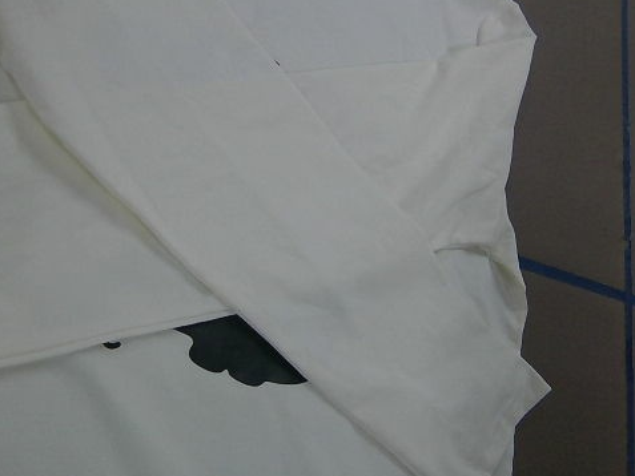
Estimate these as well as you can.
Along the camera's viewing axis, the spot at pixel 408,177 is 44.1 cm out.
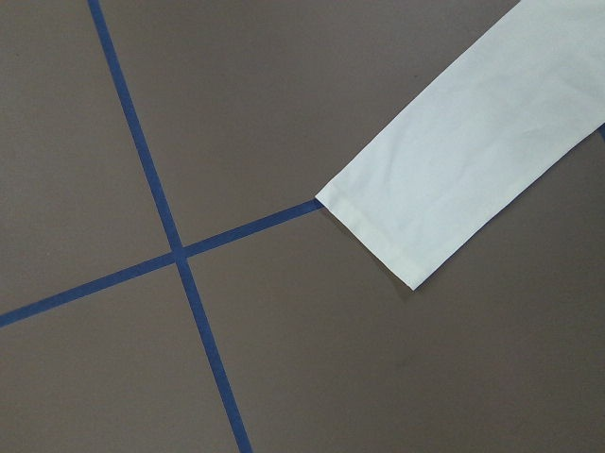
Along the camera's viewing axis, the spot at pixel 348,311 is 37.6 cm out.
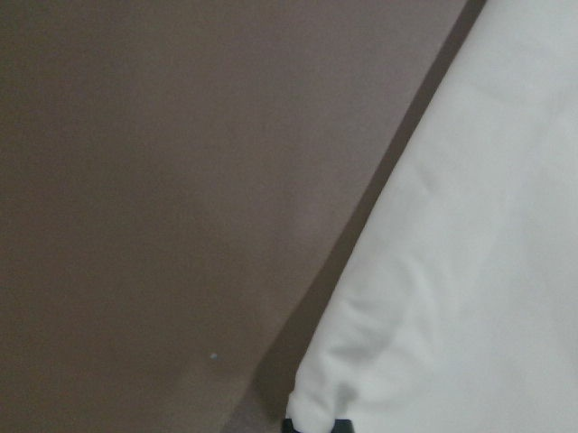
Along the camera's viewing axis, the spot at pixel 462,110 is 19.1 cm out.
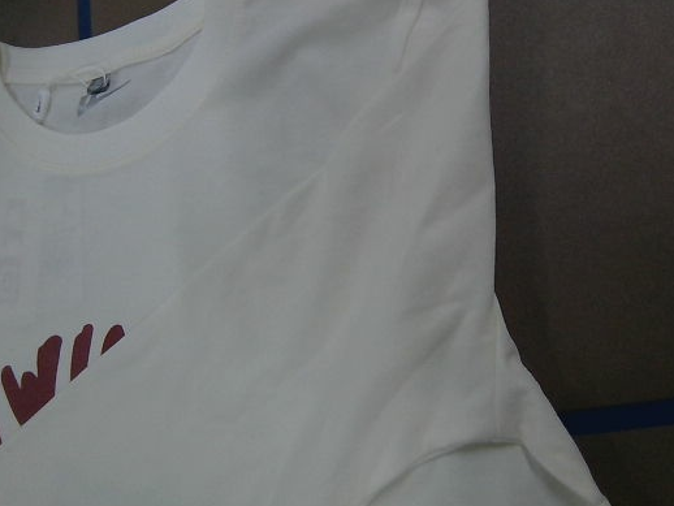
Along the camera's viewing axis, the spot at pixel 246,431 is 29.5 cm out.
